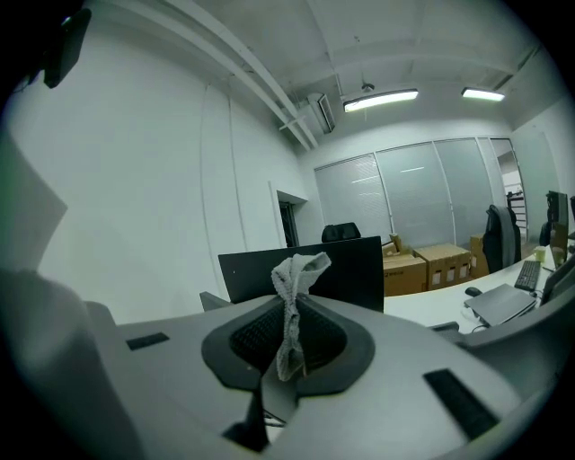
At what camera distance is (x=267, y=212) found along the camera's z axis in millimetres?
1425

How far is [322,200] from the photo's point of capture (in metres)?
2.575

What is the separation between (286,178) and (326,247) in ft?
5.974

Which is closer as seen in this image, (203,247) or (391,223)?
(203,247)

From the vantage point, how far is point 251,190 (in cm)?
124.9

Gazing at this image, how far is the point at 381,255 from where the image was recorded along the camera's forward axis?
1.021 ft

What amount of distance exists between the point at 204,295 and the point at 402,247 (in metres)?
2.520

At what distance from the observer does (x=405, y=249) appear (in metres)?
1.844

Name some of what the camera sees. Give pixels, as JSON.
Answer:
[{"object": "small grey cloth", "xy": [292, 301]}]

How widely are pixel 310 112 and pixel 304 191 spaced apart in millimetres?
1401

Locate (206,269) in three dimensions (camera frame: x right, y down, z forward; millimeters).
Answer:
(-527, 254, 749)

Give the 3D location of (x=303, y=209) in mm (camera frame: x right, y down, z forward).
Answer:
(246, -391, 2730)

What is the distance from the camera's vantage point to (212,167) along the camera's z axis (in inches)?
35.01

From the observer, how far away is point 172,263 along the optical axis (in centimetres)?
58.0

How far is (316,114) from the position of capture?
73.39 inches

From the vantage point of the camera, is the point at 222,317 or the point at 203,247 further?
the point at 203,247

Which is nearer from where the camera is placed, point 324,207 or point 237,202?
point 237,202

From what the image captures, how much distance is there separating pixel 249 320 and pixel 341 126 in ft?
10.521
